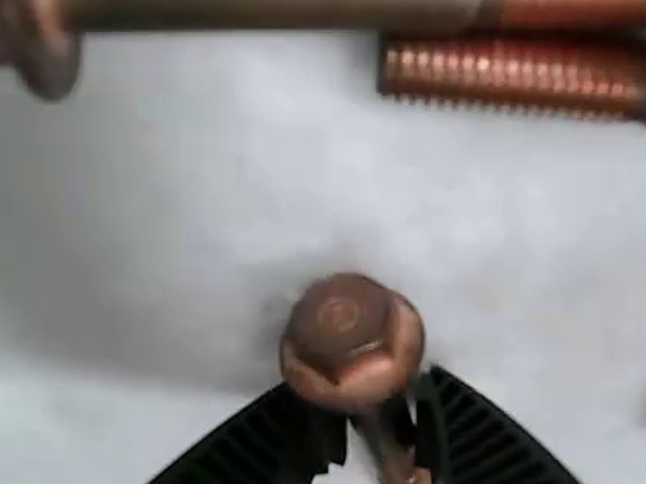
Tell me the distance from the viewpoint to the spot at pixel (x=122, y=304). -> 10.0 cm
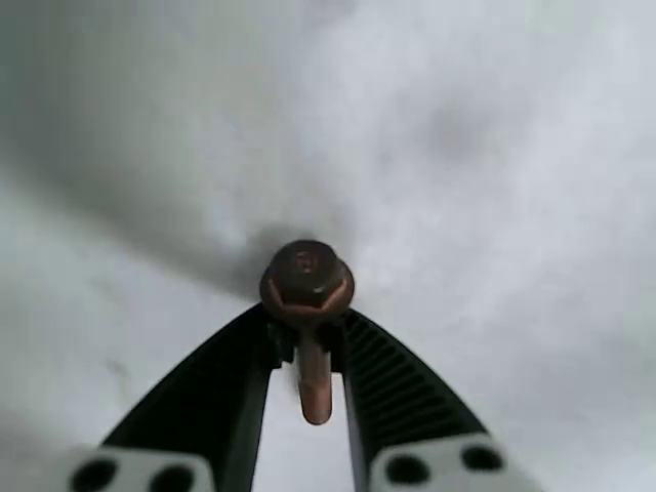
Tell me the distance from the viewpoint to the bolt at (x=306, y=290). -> 10.7 cm
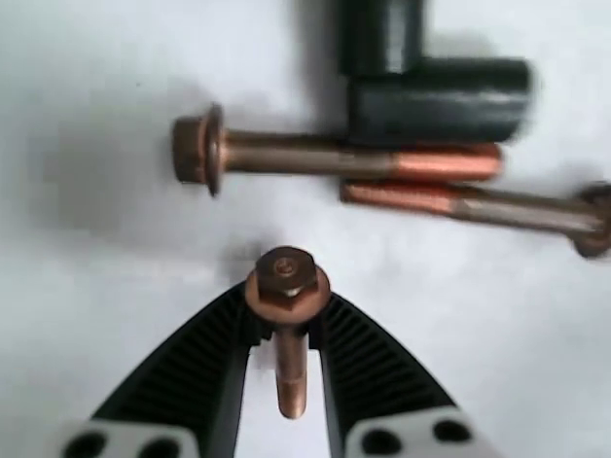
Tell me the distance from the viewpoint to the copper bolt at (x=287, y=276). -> 10.7 cm
